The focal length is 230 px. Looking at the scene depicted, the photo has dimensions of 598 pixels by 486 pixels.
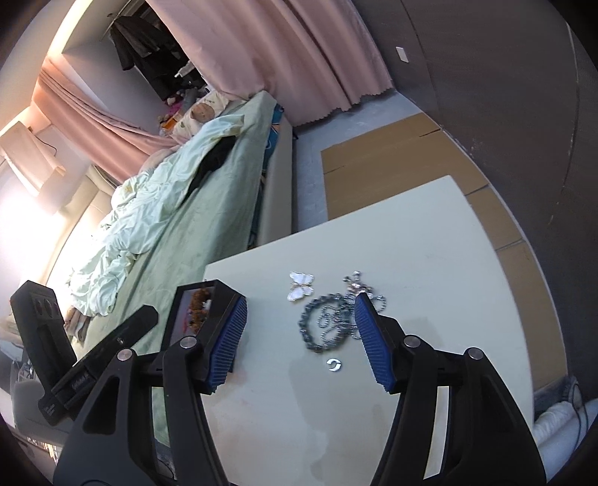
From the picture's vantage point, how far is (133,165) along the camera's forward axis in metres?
1.760

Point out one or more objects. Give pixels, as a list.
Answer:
- small silver ring [333, 365]

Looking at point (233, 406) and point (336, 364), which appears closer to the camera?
point (336, 364)

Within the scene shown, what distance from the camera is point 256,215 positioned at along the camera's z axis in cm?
75.0

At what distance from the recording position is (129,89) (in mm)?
1516

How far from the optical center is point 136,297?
0.566 meters

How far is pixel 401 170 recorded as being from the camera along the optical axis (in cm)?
91.7

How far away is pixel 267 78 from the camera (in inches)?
50.55

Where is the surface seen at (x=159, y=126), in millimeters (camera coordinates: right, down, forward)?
(-1457, -1189, 1856)

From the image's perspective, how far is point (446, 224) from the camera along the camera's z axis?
225 mm

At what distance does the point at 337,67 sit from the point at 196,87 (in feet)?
5.718

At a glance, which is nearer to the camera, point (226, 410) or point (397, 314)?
point (397, 314)

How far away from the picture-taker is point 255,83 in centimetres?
127.3

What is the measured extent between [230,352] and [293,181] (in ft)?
4.189

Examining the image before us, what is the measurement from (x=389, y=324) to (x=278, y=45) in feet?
5.172

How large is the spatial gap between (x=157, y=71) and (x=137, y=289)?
199.8cm

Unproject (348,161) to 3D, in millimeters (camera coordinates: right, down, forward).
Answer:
(256, -413, 1142)

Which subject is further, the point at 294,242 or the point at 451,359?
the point at 294,242
